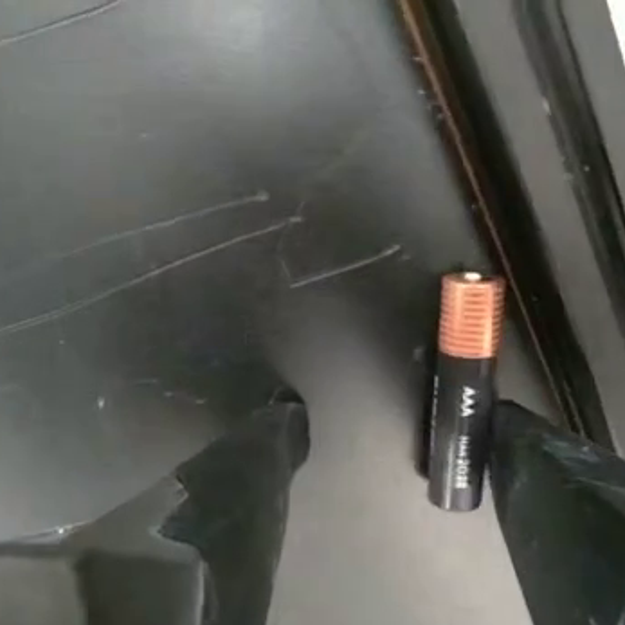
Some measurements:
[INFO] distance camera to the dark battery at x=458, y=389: 9.9 cm.
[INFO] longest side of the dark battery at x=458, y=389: 4.2 cm.
